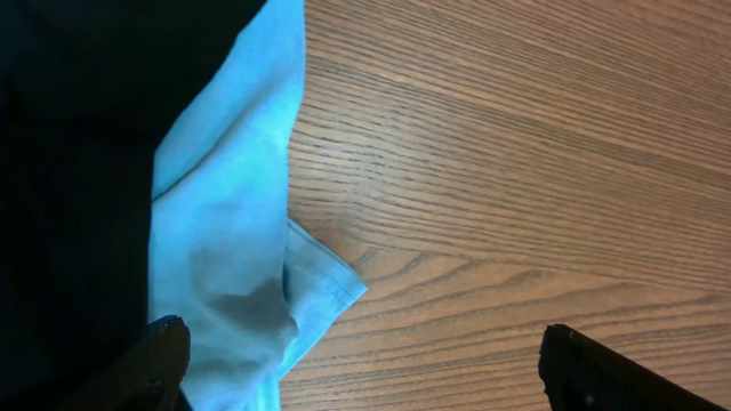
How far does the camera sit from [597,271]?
10.08 inches

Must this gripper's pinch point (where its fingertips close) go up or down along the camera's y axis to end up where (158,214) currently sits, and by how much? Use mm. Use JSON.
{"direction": "up", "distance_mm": 31}

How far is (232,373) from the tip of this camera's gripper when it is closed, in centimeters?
10.3

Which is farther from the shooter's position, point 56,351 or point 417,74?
point 417,74

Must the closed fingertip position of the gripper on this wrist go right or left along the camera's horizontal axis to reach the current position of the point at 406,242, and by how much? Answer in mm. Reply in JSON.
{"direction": "right", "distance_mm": 23}

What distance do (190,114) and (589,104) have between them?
23.4 centimetres

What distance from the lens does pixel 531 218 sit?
23.4cm

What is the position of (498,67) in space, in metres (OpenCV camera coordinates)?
(0.076, -0.080, 0.214)

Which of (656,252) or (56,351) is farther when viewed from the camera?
(656,252)

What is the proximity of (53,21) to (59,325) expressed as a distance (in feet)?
0.366

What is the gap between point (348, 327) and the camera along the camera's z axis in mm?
207

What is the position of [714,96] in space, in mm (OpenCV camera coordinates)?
(253, -80, 268)

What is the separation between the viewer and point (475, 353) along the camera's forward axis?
0.234 m

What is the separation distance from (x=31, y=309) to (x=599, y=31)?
1.059ft

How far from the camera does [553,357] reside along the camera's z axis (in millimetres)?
90

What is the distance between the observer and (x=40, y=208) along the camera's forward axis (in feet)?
0.441

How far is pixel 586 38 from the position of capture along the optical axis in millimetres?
229

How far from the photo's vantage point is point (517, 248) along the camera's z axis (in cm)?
23.4

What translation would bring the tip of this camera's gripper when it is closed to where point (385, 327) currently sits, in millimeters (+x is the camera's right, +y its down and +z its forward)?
(11, 36, 118)

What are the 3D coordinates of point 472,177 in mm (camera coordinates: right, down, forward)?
(62, -17, 218)

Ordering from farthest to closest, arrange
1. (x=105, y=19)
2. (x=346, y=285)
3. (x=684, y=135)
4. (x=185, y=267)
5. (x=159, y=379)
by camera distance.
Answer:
(x=684, y=135) → (x=346, y=285) → (x=185, y=267) → (x=105, y=19) → (x=159, y=379)

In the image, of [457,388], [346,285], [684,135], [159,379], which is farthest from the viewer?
[684,135]

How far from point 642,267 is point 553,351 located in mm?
237

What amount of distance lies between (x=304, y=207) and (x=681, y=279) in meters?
0.294

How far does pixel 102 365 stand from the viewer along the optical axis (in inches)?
2.62

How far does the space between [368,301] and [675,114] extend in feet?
0.830
